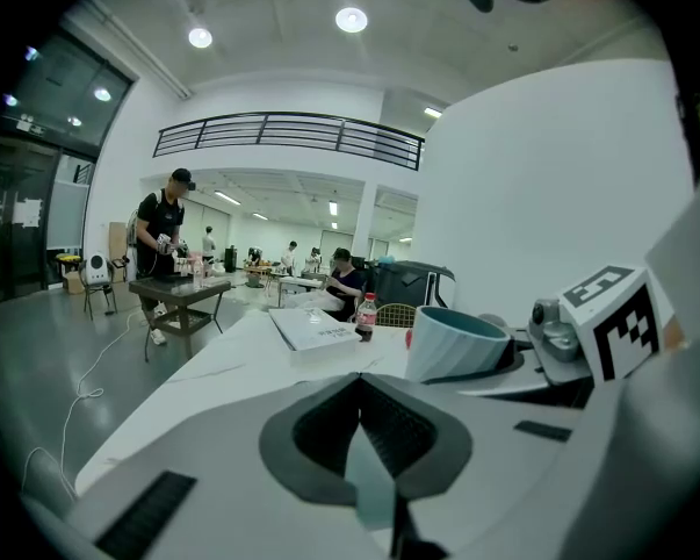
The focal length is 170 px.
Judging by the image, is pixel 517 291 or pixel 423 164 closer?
pixel 517 291

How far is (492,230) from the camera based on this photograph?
121.8 centimetres

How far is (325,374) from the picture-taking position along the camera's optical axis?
361 mm

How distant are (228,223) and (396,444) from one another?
6638 millimetres

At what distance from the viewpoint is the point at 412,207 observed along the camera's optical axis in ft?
11.840

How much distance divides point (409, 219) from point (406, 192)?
188.5 centimetres

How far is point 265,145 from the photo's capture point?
2.586 m

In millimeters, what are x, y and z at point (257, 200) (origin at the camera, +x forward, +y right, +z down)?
(4603, -2724, -2345)

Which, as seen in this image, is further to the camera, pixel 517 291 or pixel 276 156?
pixel 276 156

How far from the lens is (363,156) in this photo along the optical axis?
2762 millimetres

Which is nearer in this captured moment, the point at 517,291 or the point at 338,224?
the point at 517,291

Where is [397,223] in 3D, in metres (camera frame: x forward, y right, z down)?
(4.719, 1.330, -1.596)

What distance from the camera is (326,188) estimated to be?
3.682 m

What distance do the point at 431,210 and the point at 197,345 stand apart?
332.7cm

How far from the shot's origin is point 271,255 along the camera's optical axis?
5072mm

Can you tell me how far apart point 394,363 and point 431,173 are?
9.807 ft

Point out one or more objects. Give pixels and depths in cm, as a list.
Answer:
- cup (454, 342): 9.5 cm

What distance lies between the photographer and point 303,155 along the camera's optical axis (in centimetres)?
264.1
